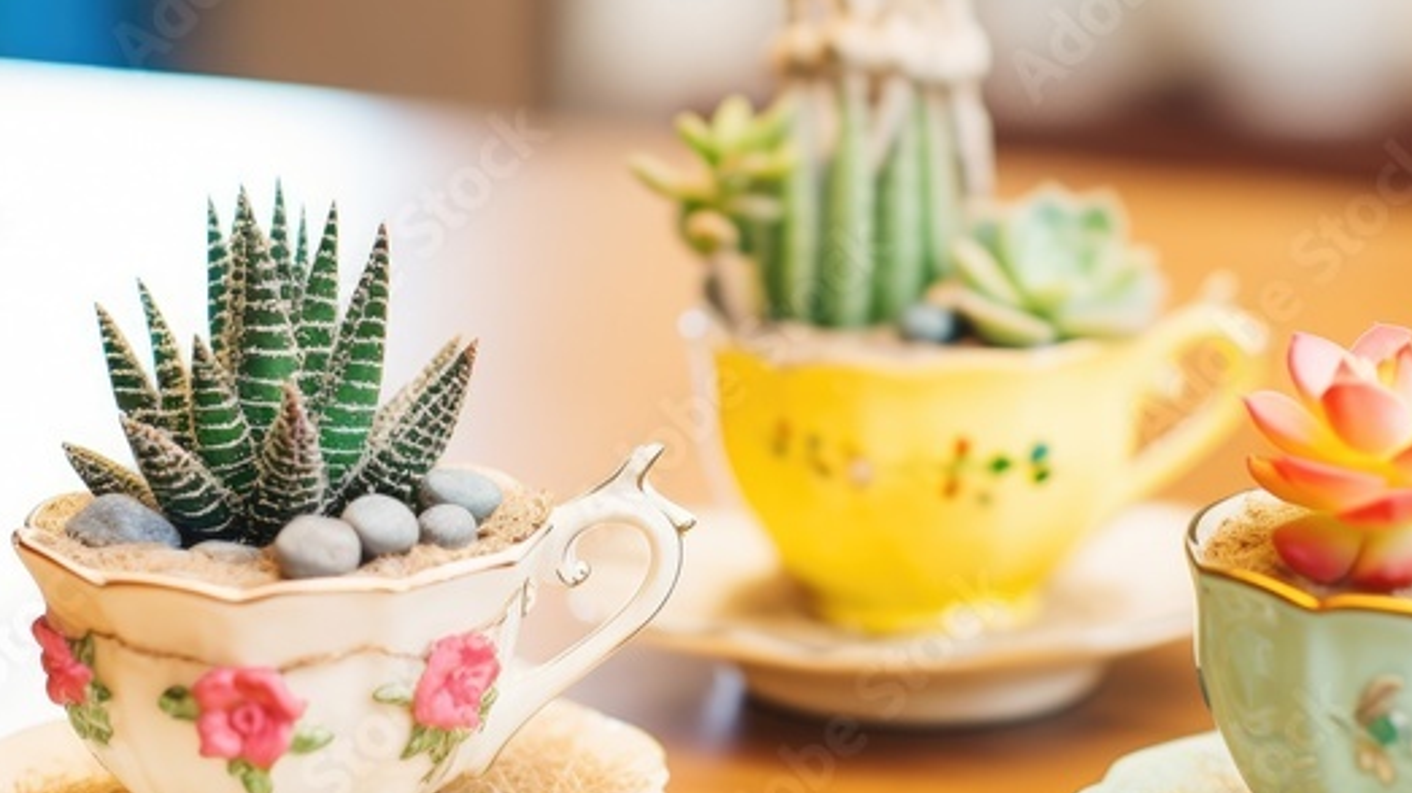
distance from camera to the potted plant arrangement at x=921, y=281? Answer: 95.2 cm.
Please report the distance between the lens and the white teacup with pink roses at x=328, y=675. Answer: 77.7 cm.
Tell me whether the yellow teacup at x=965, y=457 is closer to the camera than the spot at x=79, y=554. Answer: Nope.
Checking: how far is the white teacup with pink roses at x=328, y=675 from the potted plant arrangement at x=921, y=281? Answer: 21.4 cm.
